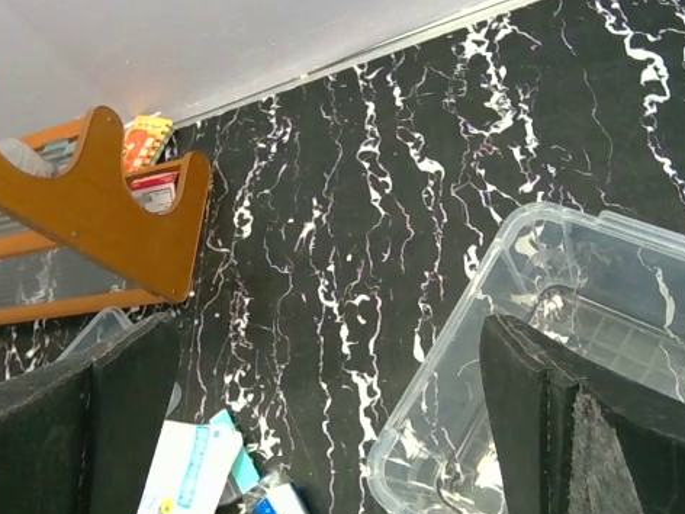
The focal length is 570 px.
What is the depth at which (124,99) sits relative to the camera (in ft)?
2.544

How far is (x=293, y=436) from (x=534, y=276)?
0.817 feet

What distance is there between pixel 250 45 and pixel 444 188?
32.1 cm

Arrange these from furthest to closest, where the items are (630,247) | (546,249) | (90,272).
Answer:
1. (90,272)
2. (546,249)
3. (630,247)

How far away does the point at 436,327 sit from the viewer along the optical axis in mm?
492

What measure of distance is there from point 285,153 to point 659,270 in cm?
43.2

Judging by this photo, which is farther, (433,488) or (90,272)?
(90,272)

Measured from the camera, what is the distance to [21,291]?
761 millimetres

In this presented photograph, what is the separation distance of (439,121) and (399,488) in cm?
37.5

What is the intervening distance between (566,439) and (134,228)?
1.768 feet

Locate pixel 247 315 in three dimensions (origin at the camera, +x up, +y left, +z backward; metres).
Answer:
(-0.060, 0.096, -0.584)

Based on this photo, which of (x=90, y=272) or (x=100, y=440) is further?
(x=90, y=272)

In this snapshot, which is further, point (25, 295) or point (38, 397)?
point (25, 295)

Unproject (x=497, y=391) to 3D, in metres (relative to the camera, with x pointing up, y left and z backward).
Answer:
(-0.031, -0.036, -0.131)

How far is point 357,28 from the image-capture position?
676mm

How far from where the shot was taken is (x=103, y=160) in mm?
547

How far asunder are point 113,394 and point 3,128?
33.86 inches

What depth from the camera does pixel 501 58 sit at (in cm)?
59.0

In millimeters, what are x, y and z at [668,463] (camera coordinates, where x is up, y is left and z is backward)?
(-23, -36, -62)

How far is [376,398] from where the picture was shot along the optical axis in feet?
1.599

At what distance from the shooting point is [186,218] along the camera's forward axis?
2.117 feet

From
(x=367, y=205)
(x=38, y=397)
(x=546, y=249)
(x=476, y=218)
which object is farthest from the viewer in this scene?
(x=367, y=205)

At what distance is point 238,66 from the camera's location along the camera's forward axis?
726 millimetres
